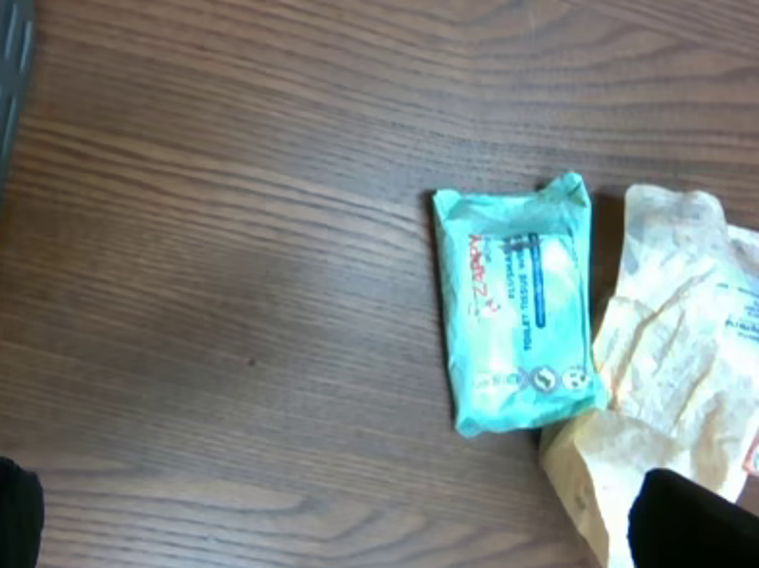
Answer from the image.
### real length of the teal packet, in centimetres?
About 11.8 centimeters, I think.

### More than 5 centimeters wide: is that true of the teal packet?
yes

